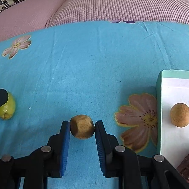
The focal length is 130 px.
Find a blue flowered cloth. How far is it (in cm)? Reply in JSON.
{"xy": [92, 64], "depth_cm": 19.3}
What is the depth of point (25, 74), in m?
0.219
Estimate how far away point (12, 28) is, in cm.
39.1
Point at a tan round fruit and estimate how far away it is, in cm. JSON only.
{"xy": [180, 115], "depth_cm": 10.2}
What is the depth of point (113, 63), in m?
0.185
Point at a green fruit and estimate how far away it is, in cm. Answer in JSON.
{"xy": [7, 107], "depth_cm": 17.1}
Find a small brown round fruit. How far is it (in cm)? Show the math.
Position in the image: (82, 126)
Endpoints: (81, 114), (83, 139)
Size in the image = √((83 - 81)² + (139 - 114)²) = 25 px
True size ≈ 2.3 cm
Depth = focal length · true size / size in the image = 130 · 2.3 / 25 = 12.0 cm
